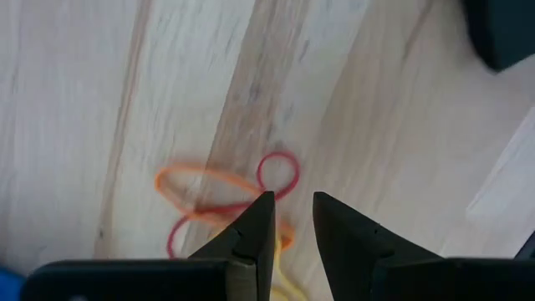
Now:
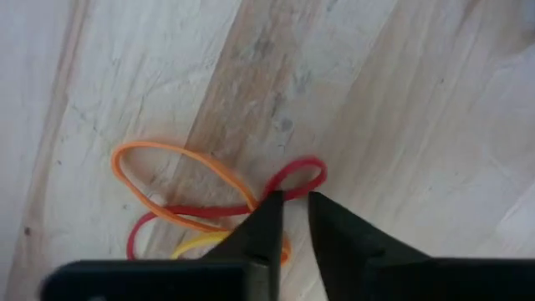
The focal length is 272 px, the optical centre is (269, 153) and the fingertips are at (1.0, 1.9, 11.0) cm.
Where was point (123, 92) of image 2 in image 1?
[161, 130]
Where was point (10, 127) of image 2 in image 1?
[89, 162]
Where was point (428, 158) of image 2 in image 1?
[393, 160]
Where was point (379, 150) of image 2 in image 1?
[353, 157]
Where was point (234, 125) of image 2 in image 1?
[240, 148]
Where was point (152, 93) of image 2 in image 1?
[181, 129]
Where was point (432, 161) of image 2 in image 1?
[397, 163]
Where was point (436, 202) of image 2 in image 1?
[407, 194]
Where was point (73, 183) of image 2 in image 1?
[130, 198]
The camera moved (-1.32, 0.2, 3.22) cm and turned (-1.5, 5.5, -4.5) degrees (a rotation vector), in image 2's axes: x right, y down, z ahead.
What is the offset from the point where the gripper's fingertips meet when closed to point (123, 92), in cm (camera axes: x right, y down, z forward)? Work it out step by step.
In image 1: (161, 130)
Lens distortion: small
Without the rotation = (161, 130) rotated by (1.5, -5.5, 4.5) degrees = (132, 112)
Shift in y = 112 - 92 = 20 px
Pixels from centre = 112 - 153 = -41 px
Depth = (focal length * move down - pixels from centre * move ahead) / shift = (272 * 0.2 - (-41) * 3.22) / 20 = (54.4 - (-132.02)) / 20 = 186.42 / 20 = 9.3 cm
Right of the camera = (x - centre x) * depth / focal length = (123 - 269) * 9.3 / 272 = -5.0 cm
Down from the camera = (y - centre y) * depth / focal length = (92 - 153) * 9.3 / 272 = -2.1 cm
Offset = (right, down, depth) - fingertips = (-5.0, -2.1, 9.3) - (1.0, 1.9, 11.0) = (-6.0, -4.0, -1.7) cm
Between the fingers? no
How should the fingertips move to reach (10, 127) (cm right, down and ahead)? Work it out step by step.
In image 1: (89, 162)
Lens distortion: small
Without the rotation = (89, 162) rotated by (1.5, -5.5, 4.5) degrees = (49, 139)
Shift in x = 49 - 10 = 39 px
Pixels from centre = 49 - 269 = -220 px
Depth = (focal length * move right - pixels from centre * move ahead) / shift = (272 * (-1.32) - (-220) * 3.22) / 39 = (-359.04 - (-708.4)) / 39 = 349.36 / 39 = 9.0 cm
Right of the camera: about -8.7 cm
Down from the camera: about -0.9 cm
Offset = (right, down, depth) - fingertips = (-8.7, -0.9, 9.0) - (1.0, 1.9, 11.0) = (-9.7, -2.8, -2.0) cm
Between the fingers? no
